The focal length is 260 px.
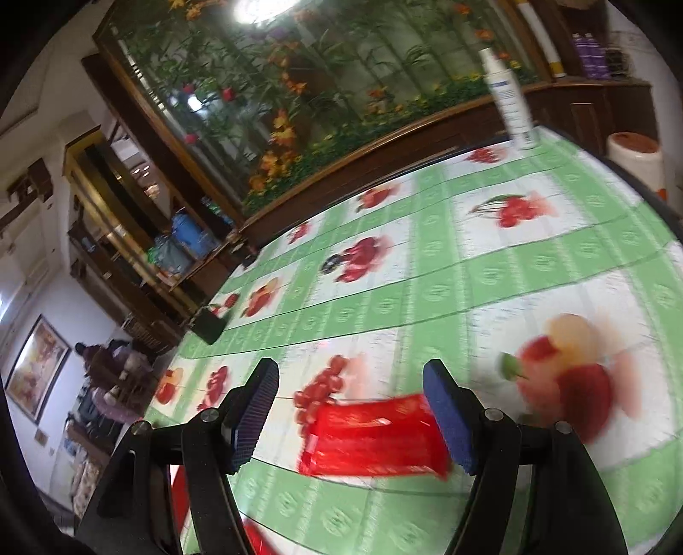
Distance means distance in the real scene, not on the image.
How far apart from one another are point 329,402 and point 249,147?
139.0 centimetres

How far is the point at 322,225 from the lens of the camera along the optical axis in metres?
0.516

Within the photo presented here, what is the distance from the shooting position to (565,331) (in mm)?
129

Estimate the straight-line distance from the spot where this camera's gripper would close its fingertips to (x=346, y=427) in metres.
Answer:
0.063

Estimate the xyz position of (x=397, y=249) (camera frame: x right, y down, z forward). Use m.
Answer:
(0.059, -0.054, 0.310)

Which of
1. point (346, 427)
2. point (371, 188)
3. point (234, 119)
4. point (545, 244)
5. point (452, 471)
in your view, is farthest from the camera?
point (234, 119)

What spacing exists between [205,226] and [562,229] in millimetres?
1740

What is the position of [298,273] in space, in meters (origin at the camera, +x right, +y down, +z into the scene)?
(-0.081, -0.033, 0.423)

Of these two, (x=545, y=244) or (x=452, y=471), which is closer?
(x=452, y=471)

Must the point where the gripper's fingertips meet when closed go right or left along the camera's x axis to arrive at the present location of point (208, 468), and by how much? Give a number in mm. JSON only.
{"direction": "left", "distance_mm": 37}

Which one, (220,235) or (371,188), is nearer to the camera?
(371,188)

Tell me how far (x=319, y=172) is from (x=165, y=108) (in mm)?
1130

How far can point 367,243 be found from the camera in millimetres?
361

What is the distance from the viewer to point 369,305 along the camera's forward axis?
0.267 meters

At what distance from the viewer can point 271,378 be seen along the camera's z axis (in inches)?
4.17

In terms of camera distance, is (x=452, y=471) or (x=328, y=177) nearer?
(x=452, y=471)

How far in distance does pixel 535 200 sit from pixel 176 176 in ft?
5.964

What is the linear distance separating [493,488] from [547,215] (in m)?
0.260

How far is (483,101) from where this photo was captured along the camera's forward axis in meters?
0.735

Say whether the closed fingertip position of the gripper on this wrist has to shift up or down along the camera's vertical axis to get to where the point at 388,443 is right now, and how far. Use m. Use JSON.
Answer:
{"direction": "down", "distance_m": 0.053}

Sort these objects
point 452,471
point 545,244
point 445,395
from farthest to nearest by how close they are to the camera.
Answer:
point 545,244
point 452,471
point 445,395

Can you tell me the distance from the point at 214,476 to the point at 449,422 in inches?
3.01

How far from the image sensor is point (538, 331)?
0.469ft

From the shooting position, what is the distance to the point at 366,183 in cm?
112.4

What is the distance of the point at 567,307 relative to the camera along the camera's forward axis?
138 millimetres

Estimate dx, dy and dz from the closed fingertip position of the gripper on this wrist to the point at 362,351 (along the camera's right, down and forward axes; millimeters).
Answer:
(11, 15, 100)

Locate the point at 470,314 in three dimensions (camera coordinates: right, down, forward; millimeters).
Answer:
(95, 16, 190)
